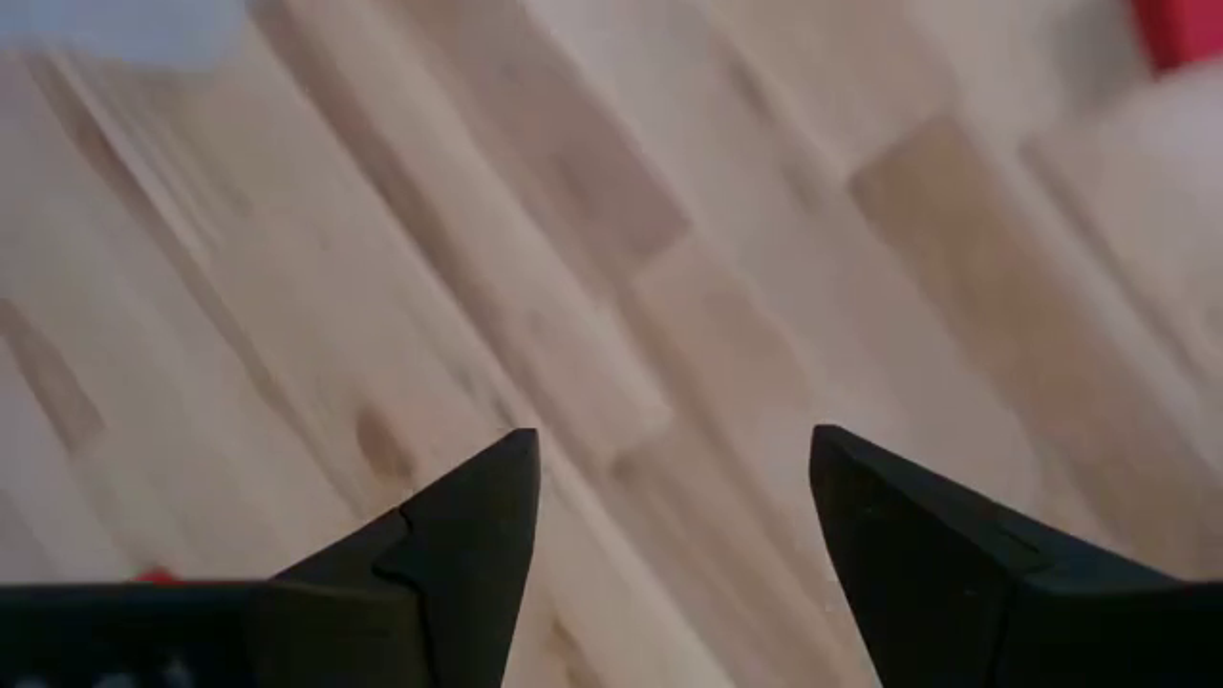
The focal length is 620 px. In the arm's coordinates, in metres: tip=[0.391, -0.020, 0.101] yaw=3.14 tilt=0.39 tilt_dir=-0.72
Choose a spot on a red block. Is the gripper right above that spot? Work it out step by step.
Red block: at (1191, 35)
Going straight down, the gripper lands at: (748, 368)
Error right in the picture: about 0.111 m
Error up in the picture: about 0.092 m
Picture right, in the arm's axes = (cos(yaw), sin(yaw)) = (cos(3.14), sin(3.14)) = (-1.000, 0.002)
Picture up, in the arm's axes = (-sin(yaw), cos(yaw)) = (-0.002, -1.000)
Move = error right * picture right + error up * picture up = 0.111 * (-1.000, 0.002) + 0.092 * (-0.002, -1.000) = (-0.111, -0.092) m
New position = tip + move = (0.391, -0.020) + (-0.111, -0.092) = (0.280, -0.112) m
Distance to move = sqrt((-0.111)^2 + (-0.092)^2) = 0.144 m
Lined up (within 0.02 m)? 0.144 >= 0.02, so no
